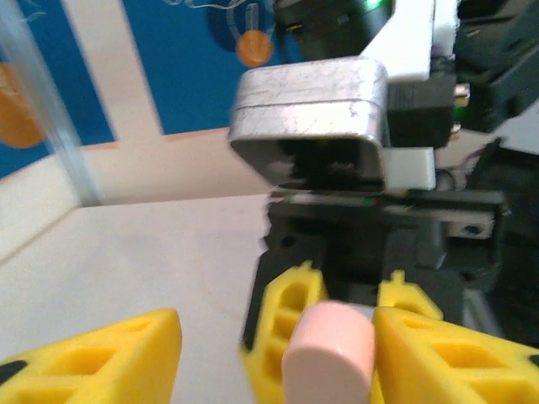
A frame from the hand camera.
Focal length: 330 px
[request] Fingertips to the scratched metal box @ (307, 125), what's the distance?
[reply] I'd put it at 0.055 meters.
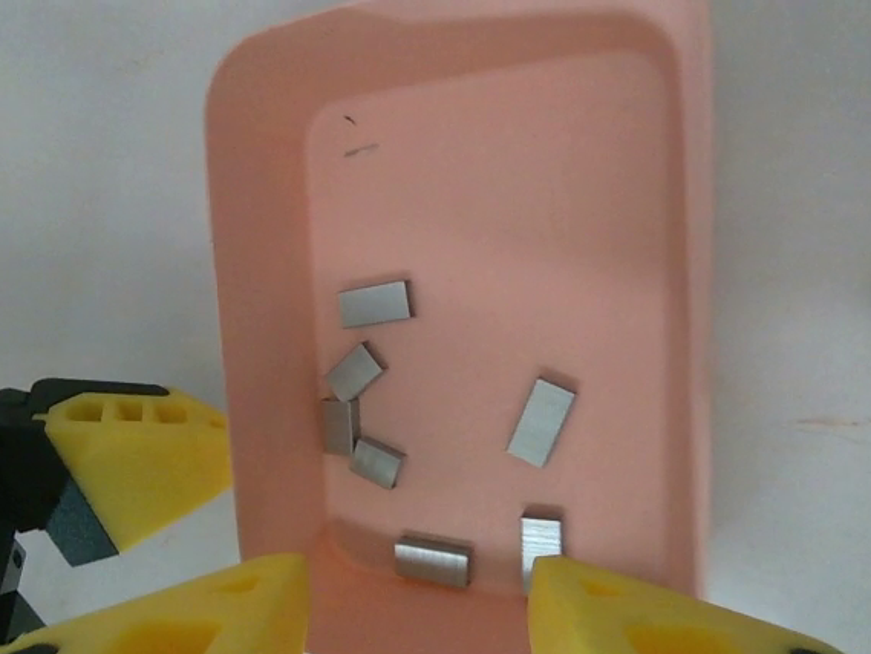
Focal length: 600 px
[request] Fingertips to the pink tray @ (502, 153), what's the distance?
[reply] I'd put it at 0.136 meters.
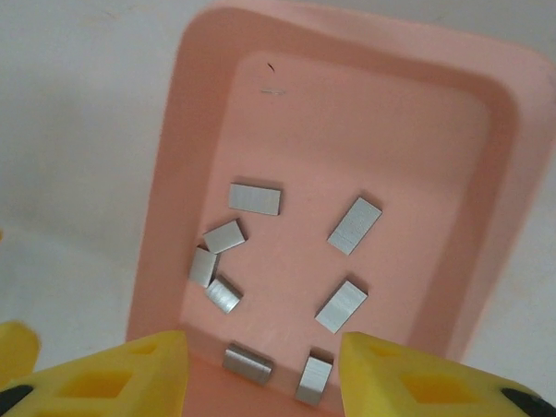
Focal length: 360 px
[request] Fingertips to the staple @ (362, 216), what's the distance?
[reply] I'd put it at 0.094 meters.
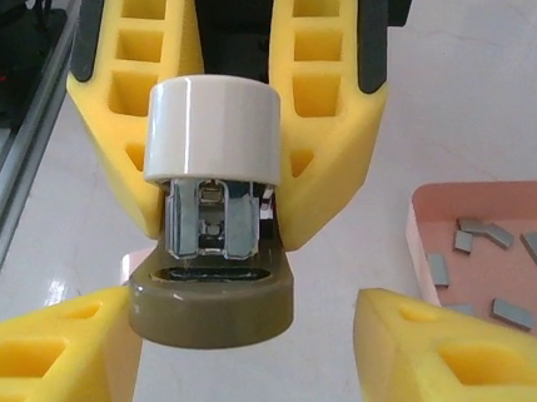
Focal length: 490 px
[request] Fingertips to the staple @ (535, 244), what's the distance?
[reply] I'd put it at 0.363 meters.
